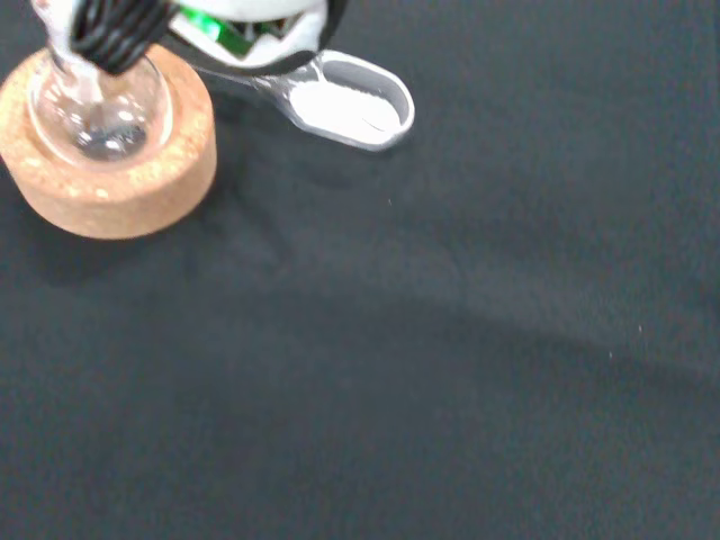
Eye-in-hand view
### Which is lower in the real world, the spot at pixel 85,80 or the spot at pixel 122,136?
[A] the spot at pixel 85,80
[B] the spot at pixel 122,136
[B]

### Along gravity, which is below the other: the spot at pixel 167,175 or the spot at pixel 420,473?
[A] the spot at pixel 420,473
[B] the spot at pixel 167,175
[A]

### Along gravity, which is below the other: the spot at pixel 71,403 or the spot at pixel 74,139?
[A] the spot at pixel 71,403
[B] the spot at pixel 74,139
[A]

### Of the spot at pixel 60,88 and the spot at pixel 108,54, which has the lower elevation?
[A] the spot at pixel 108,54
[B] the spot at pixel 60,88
[B]

